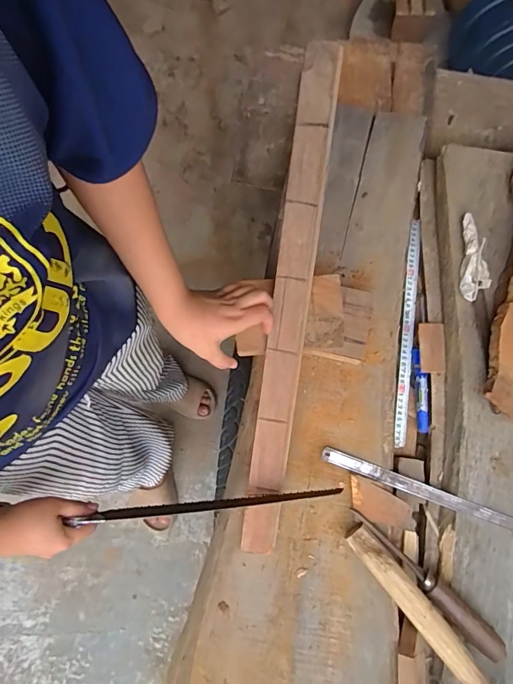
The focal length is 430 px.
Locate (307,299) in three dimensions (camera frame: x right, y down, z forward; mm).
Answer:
(70, -59, 588)

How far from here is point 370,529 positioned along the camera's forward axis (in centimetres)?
60.3

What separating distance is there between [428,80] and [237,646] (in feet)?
3.310

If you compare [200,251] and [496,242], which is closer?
[496,242]

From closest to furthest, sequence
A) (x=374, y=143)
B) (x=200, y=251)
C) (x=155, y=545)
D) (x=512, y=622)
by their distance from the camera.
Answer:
(x=512, y=622), (x=374, y=143), (x=155, y=545), (x=200, y=251)

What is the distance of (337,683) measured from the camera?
1.944ft

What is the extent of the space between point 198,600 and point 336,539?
0.721ft

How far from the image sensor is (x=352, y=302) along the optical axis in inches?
25.42

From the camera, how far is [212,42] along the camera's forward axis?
170.7 cm

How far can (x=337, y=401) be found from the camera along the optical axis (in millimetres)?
664

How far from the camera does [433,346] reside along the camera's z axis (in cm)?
67.1

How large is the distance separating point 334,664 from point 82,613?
92.3 cm

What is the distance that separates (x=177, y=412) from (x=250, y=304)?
87.7 centimetres

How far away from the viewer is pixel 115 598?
1.218 metres

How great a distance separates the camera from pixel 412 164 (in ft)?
2.423

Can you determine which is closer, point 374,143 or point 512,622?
point 512,622

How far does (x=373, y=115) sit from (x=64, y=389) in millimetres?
692

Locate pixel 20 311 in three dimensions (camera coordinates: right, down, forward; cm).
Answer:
(-10.8, -1.4, 19.6)

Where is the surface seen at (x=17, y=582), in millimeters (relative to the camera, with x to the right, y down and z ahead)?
(-685, 691, 1227)

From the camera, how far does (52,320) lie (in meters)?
0.230

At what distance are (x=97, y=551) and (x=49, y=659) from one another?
295 mm

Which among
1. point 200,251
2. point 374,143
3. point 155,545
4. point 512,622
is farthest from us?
point 200,251

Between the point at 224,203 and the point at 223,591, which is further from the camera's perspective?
the point at 224,203
